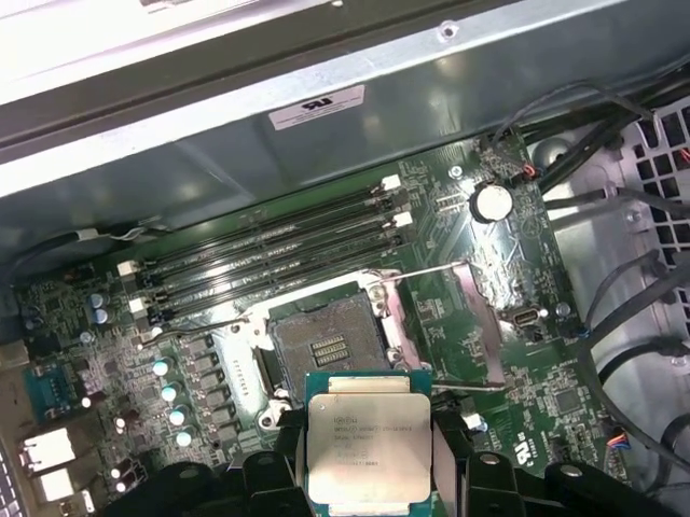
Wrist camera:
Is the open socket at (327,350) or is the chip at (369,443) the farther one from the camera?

open socket

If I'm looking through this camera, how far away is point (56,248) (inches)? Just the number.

7.7

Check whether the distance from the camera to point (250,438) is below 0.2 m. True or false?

False.

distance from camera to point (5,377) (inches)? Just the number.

8.6

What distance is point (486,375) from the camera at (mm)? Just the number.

247

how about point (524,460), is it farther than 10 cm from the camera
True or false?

True.

